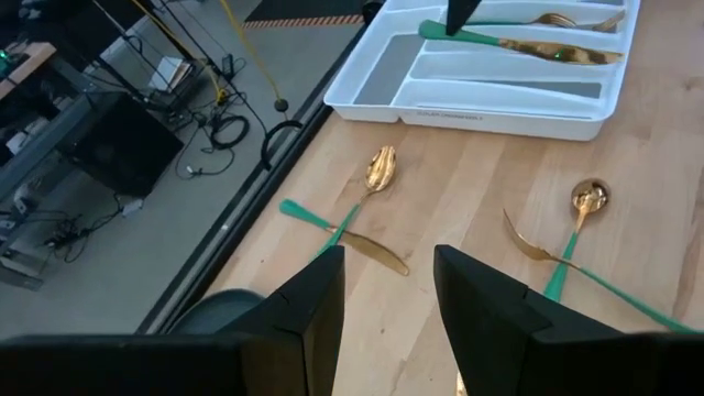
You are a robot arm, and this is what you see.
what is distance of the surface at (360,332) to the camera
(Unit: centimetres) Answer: ~38.9 centimetres
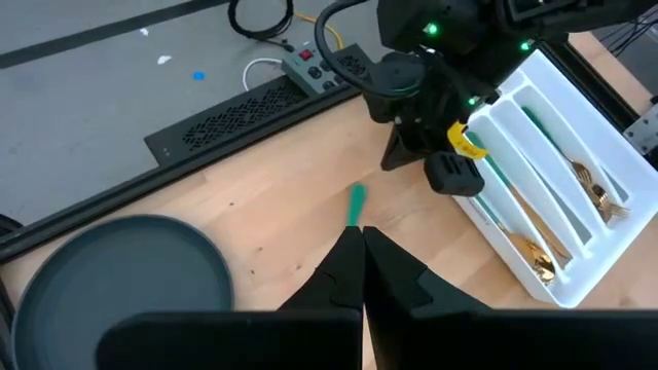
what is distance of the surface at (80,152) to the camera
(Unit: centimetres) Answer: ~124.9 centimetres
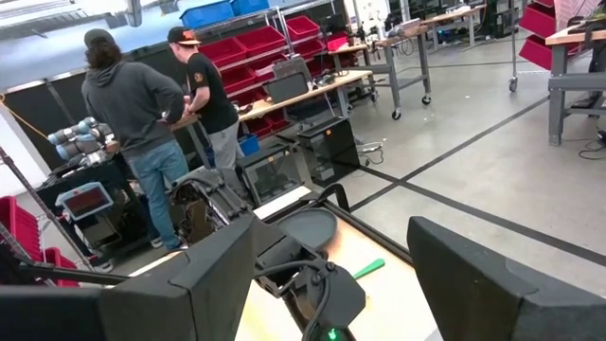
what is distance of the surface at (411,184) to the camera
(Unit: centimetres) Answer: ~251.8 centimetres
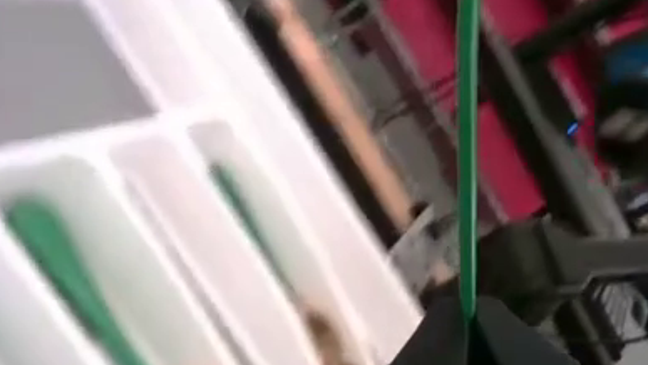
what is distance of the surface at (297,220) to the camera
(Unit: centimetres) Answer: ~37.2 centimetres
